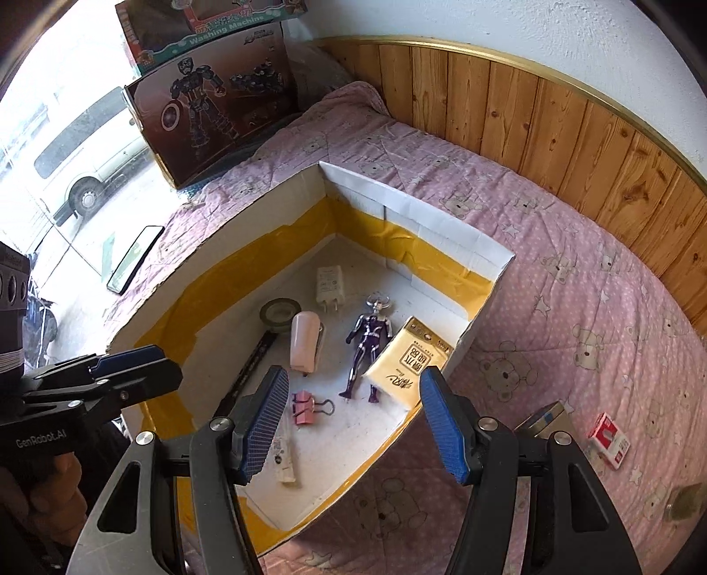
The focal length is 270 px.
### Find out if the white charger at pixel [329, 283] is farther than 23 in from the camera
no

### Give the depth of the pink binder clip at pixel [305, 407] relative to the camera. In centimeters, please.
approx. 24.8 cm

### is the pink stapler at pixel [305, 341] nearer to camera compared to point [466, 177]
yes

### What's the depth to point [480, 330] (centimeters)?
approx. 27.7 cm

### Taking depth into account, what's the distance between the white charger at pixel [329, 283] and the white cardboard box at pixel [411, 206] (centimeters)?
approx. 12.9 cm

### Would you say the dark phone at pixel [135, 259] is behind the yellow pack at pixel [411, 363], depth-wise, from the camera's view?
yes

